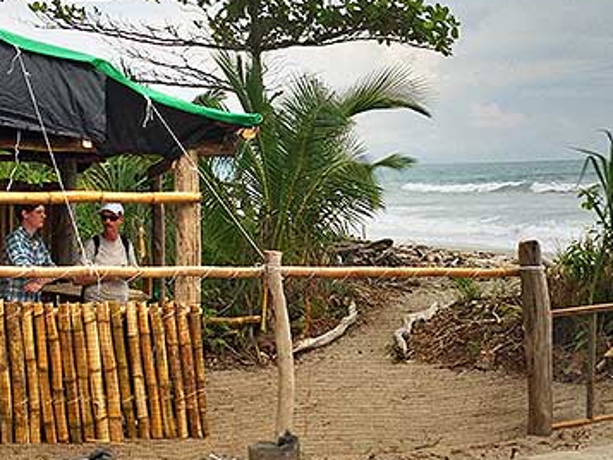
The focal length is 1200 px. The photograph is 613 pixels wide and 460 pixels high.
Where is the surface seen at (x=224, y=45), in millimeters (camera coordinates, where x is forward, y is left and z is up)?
(14369, 987, 2215)

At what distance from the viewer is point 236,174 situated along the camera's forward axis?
10827 millimetres

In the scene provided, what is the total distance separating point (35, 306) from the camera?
236 inches

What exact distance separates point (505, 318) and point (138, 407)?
4.20 metres

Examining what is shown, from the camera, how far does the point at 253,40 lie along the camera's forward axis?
14.5 m

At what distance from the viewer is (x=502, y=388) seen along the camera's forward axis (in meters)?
8.42

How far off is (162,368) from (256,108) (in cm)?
497

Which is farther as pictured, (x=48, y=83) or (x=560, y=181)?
(x=560, y=181)

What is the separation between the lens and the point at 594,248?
9.02m

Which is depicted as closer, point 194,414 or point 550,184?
point 194,414

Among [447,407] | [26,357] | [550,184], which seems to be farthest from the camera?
[550,184]

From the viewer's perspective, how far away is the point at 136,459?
6.14m

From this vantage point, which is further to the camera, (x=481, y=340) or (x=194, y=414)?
(x=481, y=340)

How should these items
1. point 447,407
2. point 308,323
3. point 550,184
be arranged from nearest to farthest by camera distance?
point 447,407
point 308,323
point 550,184

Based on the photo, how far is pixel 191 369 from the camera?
6354 millimetres

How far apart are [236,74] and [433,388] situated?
3.85 m

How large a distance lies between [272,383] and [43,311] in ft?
11.1

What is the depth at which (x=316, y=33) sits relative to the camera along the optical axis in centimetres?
1433

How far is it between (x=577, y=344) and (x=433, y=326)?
5.65 ft

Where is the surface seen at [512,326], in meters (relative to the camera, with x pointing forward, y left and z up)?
(9.40, -1.63, -0.77)

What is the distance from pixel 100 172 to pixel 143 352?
18.2 ft

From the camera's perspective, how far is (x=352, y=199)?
1103 cm

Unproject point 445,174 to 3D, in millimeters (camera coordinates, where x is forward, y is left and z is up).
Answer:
(59112, -6904, 2769)
